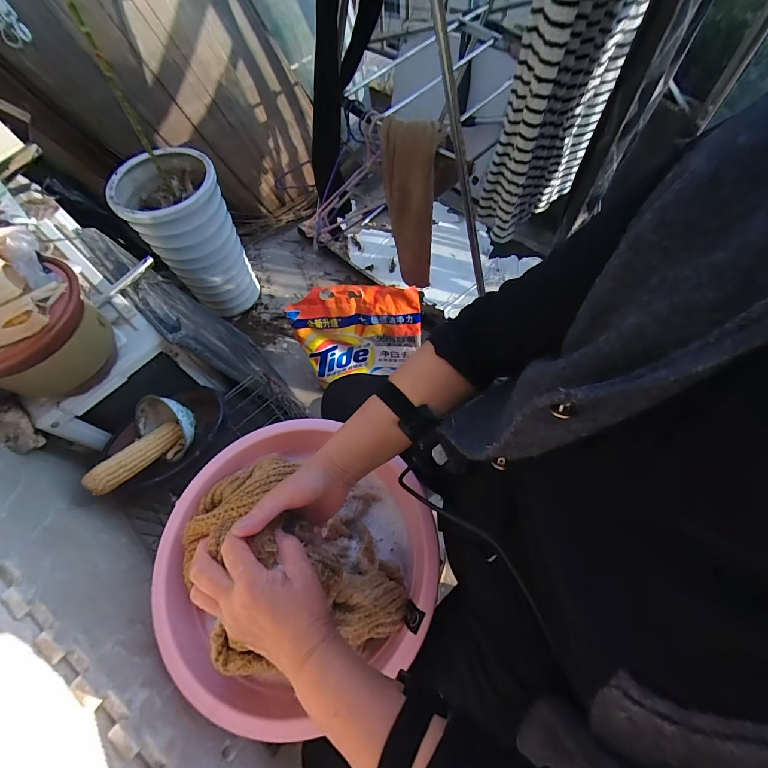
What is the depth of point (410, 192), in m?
0.82
